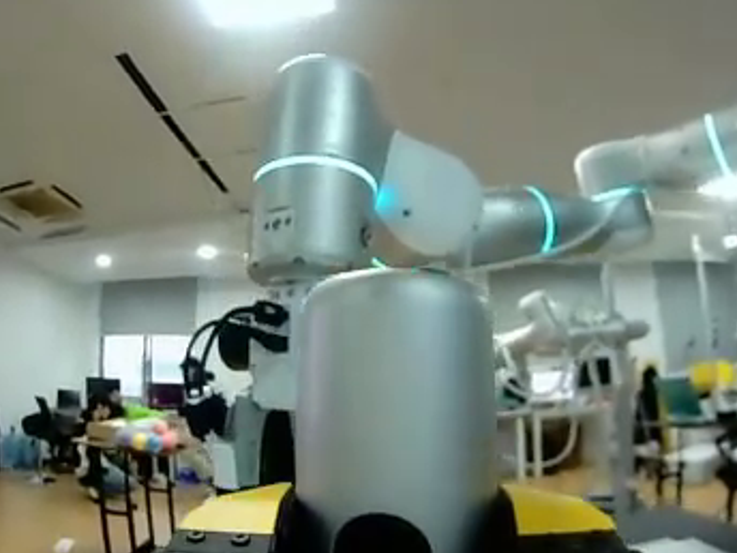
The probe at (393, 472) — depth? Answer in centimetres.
About 8.1 centimetres.

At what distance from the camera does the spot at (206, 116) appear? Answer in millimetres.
About 2645 millimetres.

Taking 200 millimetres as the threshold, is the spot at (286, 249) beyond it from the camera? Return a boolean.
True

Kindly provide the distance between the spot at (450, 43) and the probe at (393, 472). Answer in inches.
About 96.3 inches.

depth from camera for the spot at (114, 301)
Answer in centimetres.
About 529.6 centimetres.

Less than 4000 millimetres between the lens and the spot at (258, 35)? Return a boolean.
True

